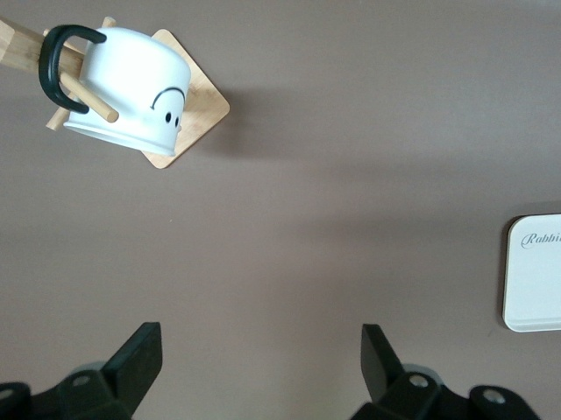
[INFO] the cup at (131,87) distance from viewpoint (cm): 27
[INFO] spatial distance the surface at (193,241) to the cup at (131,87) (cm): 36
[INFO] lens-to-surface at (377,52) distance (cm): 54
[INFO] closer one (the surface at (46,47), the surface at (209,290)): surface at (46,47)
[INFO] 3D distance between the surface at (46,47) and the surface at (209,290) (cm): 46
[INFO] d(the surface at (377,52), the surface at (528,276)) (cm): 48
